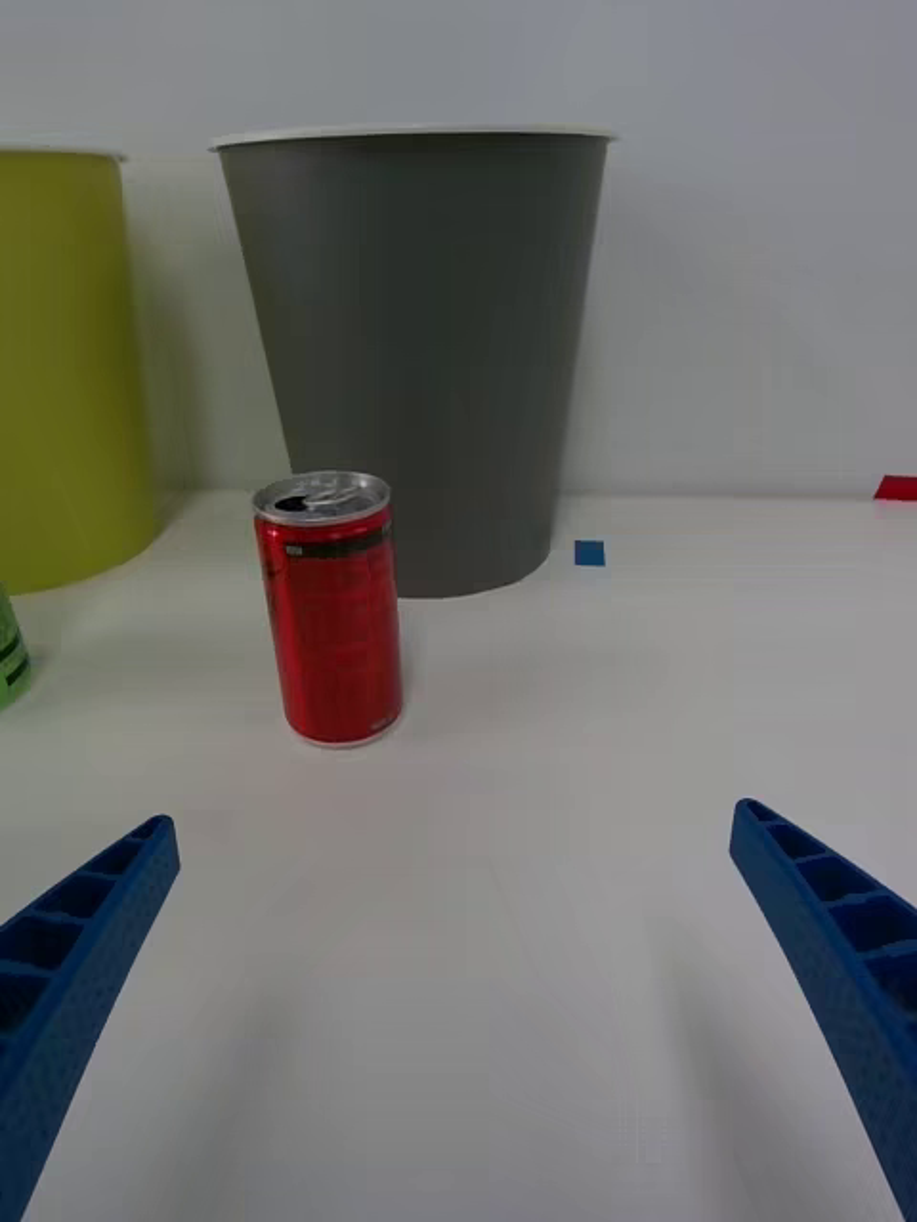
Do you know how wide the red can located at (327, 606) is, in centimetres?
5.0 centimetres.
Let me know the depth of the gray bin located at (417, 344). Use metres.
0.358 metres.
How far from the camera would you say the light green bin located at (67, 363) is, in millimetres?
404 millimetres.
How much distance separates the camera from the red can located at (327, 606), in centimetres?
28.3 centimetres.
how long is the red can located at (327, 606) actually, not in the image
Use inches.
4.5 inches.
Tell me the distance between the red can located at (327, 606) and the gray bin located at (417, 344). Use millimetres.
150 millimetres.
